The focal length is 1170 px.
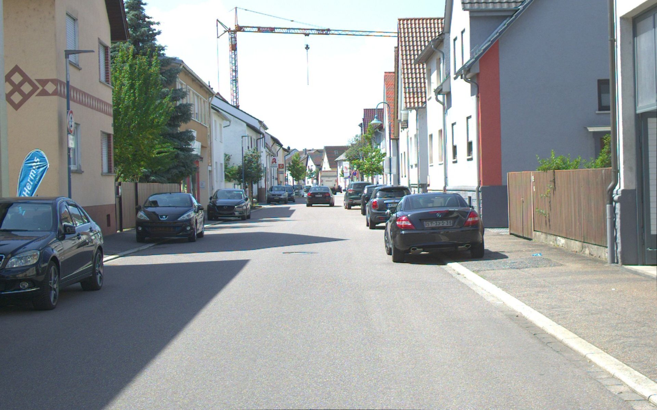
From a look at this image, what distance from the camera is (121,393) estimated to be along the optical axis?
8.80m

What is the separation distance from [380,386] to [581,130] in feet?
89.7

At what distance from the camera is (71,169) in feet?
94.9

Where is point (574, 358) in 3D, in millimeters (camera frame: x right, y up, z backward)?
(2177, -1373, -10294)

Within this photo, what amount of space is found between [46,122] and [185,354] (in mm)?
19227

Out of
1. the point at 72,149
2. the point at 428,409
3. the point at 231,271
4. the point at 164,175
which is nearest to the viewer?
the point at 428,409

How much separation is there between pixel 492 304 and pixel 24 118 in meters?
17.1

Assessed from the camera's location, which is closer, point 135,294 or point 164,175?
point 135,294

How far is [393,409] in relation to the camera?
26.5ft

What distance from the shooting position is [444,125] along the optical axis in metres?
49.1

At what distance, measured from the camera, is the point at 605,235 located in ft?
69.5

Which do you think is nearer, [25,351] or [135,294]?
[25,351]

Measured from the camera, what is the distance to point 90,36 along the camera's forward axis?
32327 millimetres

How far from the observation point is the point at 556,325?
12373mm

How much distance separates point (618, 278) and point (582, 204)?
20.0 feet

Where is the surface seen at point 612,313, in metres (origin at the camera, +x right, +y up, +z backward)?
(3.18, -1.25, -13.02)

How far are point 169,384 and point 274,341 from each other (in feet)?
8.53

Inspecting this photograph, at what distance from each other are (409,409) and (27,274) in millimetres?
7634

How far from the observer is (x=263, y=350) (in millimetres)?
10836

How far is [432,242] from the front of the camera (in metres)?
22.0

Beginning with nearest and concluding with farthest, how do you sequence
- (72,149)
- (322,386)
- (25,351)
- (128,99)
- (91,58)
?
(322,386) → (25,351) → (72,149) → (91,58) → (128,99)

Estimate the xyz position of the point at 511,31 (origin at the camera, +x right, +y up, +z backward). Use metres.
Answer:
(5.51, 5.00, -34.91)
